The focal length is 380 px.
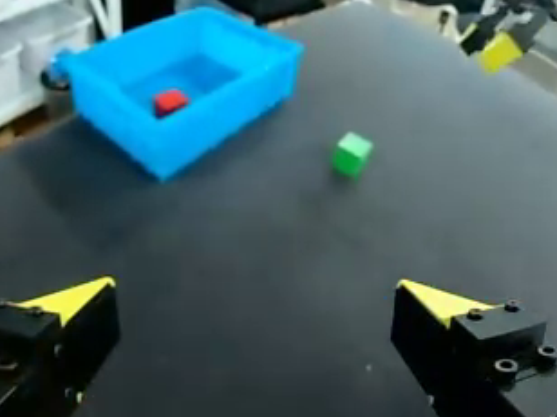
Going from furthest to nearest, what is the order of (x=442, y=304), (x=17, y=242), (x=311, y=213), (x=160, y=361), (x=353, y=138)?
(x=353, y=138)
(x=311, y=213)
(x=17, y=242)
(x=160, y=361)
(x=442, y=304)

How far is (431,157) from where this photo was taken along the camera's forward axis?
445 mm

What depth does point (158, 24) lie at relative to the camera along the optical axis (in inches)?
16.30

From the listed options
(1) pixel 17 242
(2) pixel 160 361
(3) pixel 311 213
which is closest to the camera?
(2) pixel 160 361

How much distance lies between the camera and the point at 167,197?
0.34m

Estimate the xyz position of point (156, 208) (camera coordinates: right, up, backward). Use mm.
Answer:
(-107, -2, -327)

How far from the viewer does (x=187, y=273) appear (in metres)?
0.29

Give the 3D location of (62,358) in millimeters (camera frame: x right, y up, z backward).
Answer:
(-49, -37, -74)

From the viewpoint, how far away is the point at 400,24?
0.76 metres

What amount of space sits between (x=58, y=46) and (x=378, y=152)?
1.37 m

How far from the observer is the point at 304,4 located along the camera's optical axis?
1.59 metres

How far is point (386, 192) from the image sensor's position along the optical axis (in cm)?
39.3

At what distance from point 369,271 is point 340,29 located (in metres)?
0.54

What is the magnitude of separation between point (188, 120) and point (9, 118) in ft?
4.30

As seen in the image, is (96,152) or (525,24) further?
(96,152)

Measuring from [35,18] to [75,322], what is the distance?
171.7 cm

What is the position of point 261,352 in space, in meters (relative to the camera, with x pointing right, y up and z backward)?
(-0.011, -0.104, -0.259)

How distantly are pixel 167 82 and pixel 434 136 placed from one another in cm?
36.2

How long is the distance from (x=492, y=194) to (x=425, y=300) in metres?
0.40

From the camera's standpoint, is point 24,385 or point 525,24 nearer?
point 24,385

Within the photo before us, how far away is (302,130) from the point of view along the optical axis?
43.7 centimetres

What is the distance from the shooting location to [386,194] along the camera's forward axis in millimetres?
389

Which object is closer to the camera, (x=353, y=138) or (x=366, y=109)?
(x=353, y=138)
